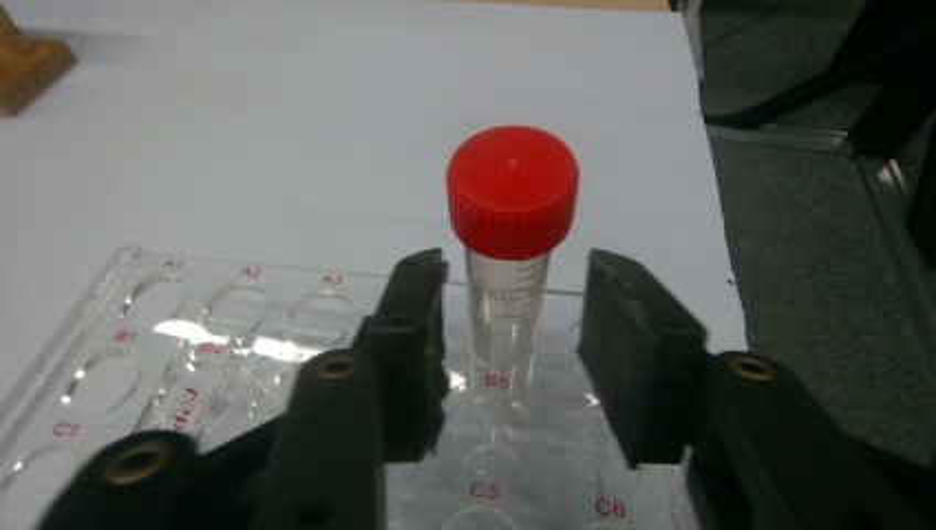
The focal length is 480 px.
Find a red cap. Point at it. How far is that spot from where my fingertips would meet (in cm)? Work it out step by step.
Where the fingertips would meet: pixel (505, 292), depth: about 11.2 cm
Red cap: pixel (511, 166), depth: about 7.5 cm
Ahead = object depth - fingertip depth = 7.5 - 11.2 = -3.7 cm
Right of the fingertips: about -0.2 cm
Down from the fingertips: about -2.2 cm
Distance = sqrt(ahead^2 + right^2 + down^2) = sqrt((-3.7)^2 + (-0.2)^2 + (-2.2)^2) = 4.3 cm
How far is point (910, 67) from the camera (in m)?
0.994
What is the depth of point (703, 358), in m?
0.071
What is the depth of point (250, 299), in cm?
12.9
